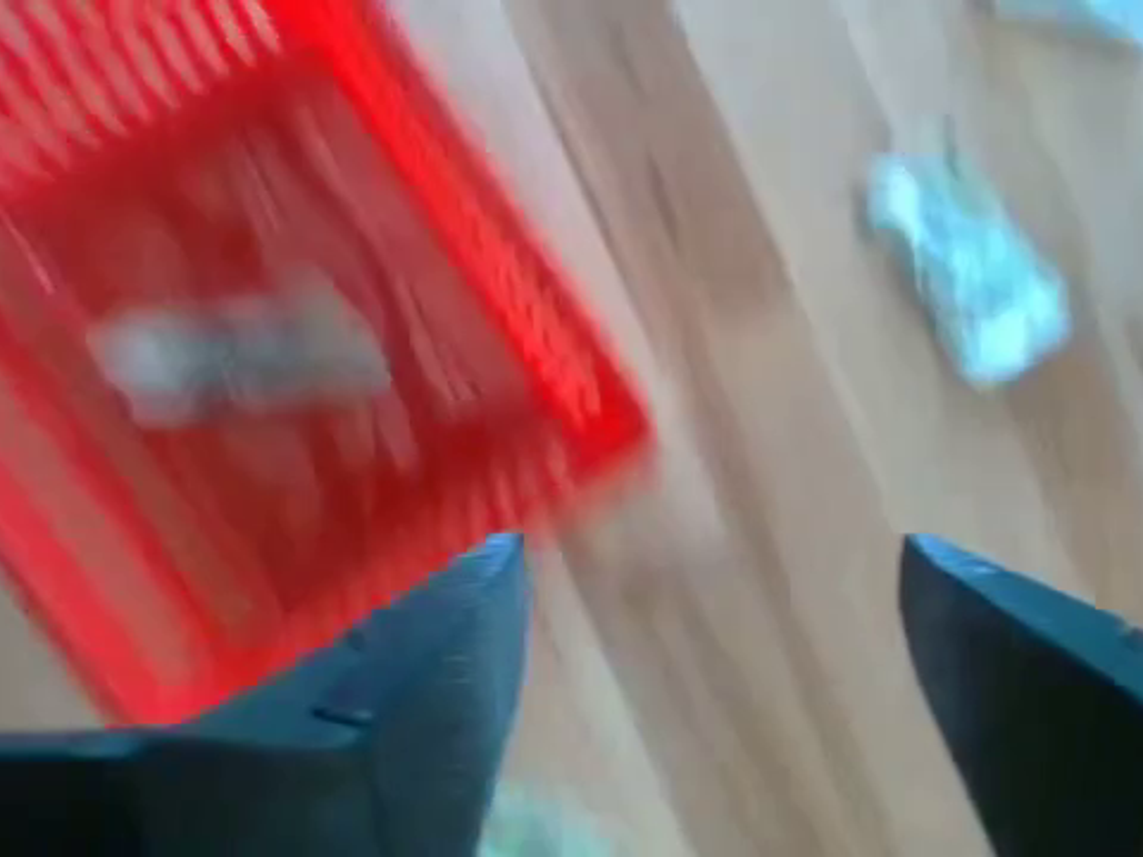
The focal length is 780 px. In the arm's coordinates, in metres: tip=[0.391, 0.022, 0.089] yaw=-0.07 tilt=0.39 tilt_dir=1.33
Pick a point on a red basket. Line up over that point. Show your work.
Red basket: at (148, 153)
Going straight down, the gripper lands at: (661, 512)
Gap right in the picture ≈ -0.130 m
Gap up in the picture ≈ 0.090 m
Picture right, in the arm's axes = (cos(yaw), sin(yaw)) = (cos(-0.07), sin(-0.07)) = (0.998, -0.070)
Picture up, in the arm's axes = (-sin(yaw), cos(yaw)) = (0.070, 0.998)
Move = gap right × picture right + gap up × picture up = -0.130 × (0.998, -0.070) + 0.090 × (0.070, 0.998) = (-0.123, 0.099) m
New position = tip + move = (0.391, 0.022) + (-0.123, 0.099) = (0.268, 0.121) m
Length of the move = √((-0.123)² + 0.099²) = 0.158 m
Lined up before the move (within 0.02 m)? 0.158 ≥ 0.02, so no
